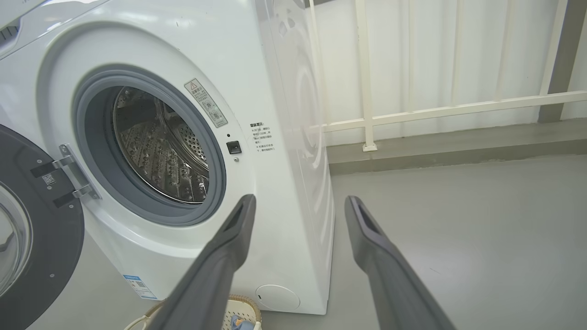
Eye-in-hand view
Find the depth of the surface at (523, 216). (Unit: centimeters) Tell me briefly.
The surface at (523, 216) appears at a camera distance of 66.6cm.

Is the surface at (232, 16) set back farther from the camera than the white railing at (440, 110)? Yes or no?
no

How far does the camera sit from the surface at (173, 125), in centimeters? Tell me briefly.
The distance from the camera to the surface at (173, 125) is 70.9cm.

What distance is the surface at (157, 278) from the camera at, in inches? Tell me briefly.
The surface at (157, 278) is at a depth of 23.2in.

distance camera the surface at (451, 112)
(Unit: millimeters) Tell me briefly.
The surface at (451, 112) is at a depth of 1016mm.

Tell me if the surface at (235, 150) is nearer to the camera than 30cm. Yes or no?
no

